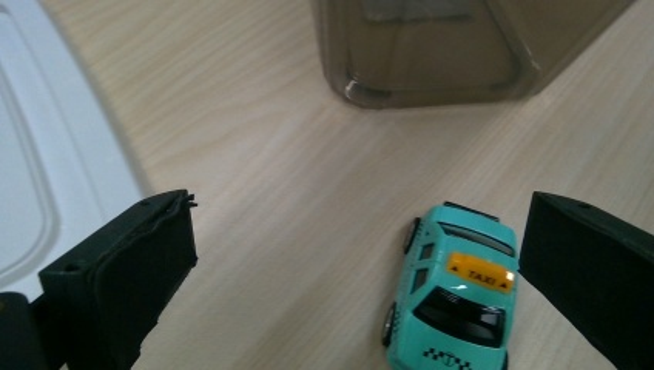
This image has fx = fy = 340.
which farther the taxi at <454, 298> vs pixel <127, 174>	pixel <127, 174>
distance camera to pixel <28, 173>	16 cm
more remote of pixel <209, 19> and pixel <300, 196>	pixel <209, 19>
